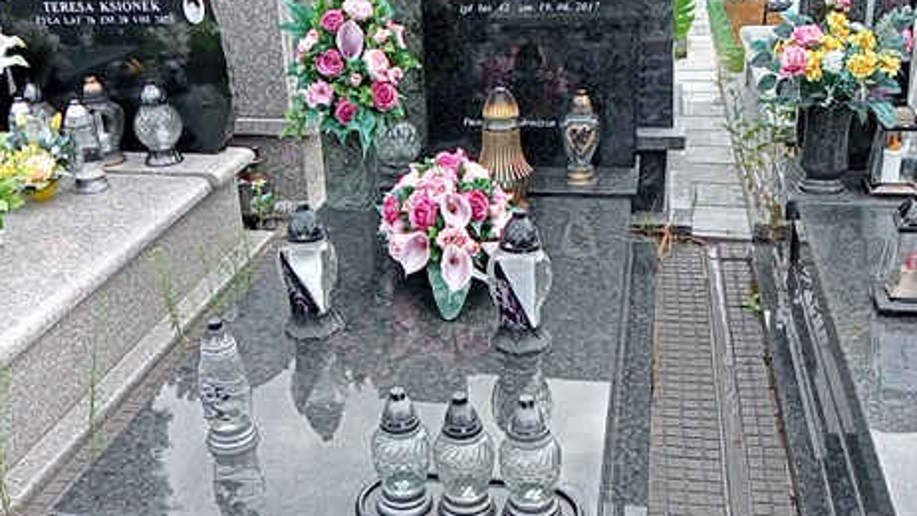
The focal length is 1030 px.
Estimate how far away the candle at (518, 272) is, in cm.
233.3
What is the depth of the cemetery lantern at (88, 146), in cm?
381.8
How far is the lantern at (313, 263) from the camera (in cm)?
218.6
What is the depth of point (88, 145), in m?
3.760
